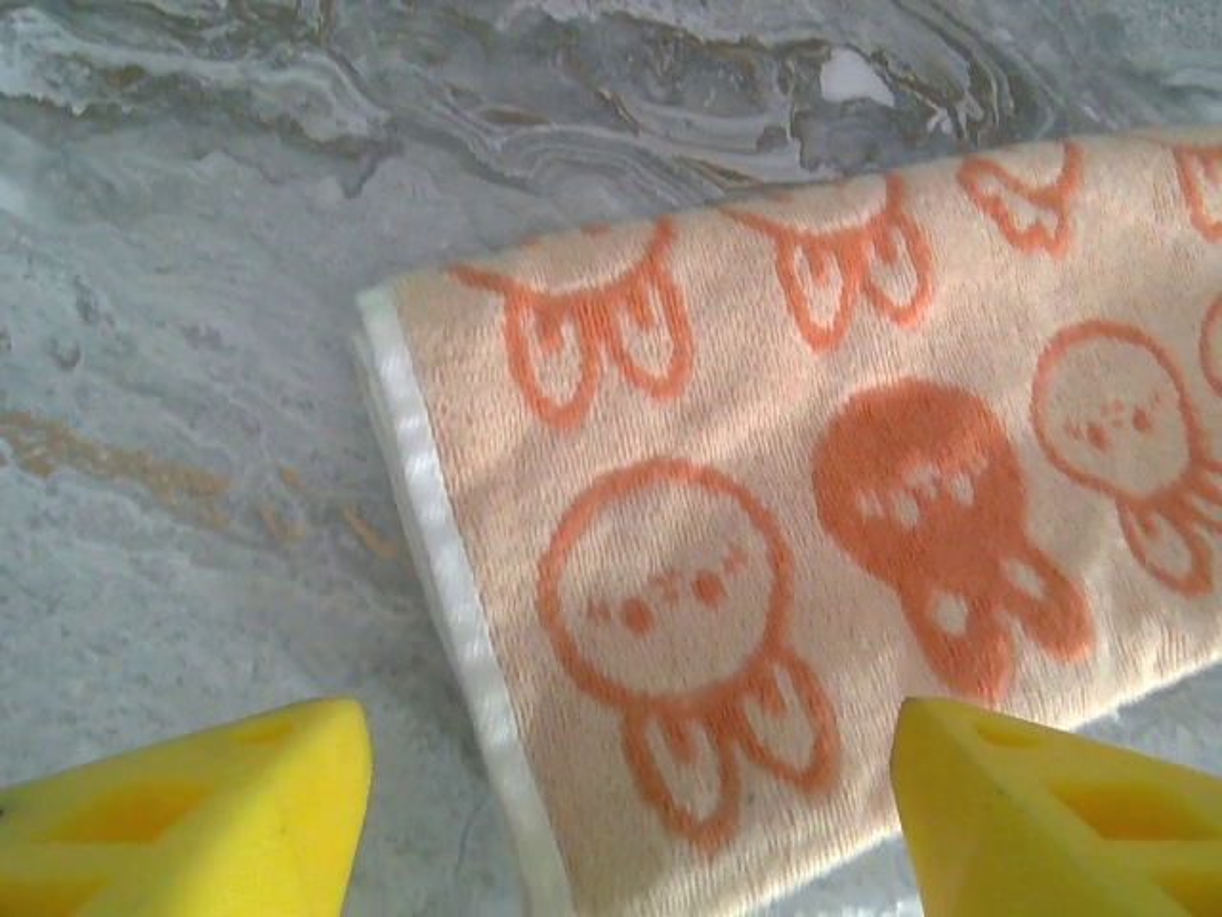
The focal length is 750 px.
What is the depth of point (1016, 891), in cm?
6.6
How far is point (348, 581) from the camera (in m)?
0.14
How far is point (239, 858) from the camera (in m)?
0.07
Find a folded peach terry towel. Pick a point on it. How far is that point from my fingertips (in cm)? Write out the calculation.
Where the fingertips would meet: at (630, 741), depth ~ 9.3 cm
Folded peach terry towel: at (860, 480), depth ~ 15.1 cm
Forward = object depth - fingertip depth = 15.1 - 9.3 = 5.8 cm
Right of the fingertips ~ 4.7 cm
Down from the fingertips ~ -3.1 cm
Straight-line distance = sqrt(forward**2 + right**2 + down**2) = sqrt(5.8**2 + 4.7**2 + (-3.1)**2) = 8.1 cm
